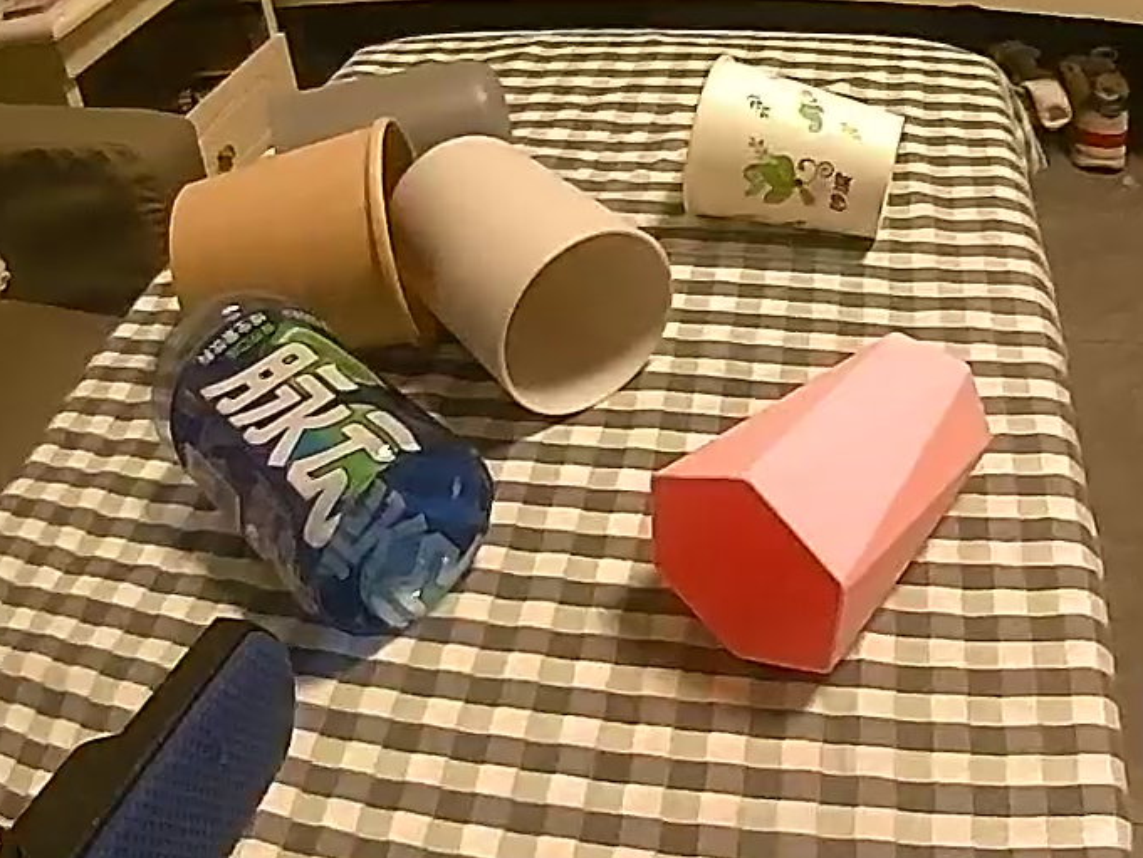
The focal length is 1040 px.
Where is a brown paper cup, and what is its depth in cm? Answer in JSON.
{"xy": [294, 225], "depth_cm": 33.2}
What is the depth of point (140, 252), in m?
0.722
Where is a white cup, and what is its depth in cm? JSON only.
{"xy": [499, 286], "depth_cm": 32.2}
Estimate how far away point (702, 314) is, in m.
0.395
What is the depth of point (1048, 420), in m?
0.345
